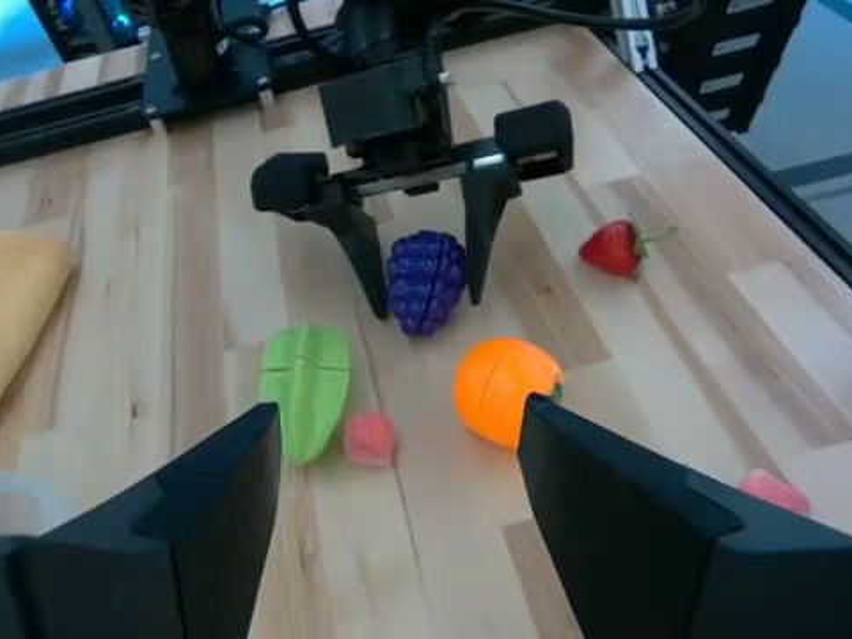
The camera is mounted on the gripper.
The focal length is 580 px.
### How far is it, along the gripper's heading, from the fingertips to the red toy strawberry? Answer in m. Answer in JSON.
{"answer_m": 0.241}

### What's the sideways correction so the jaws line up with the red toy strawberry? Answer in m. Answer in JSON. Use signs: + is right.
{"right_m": 0.149}

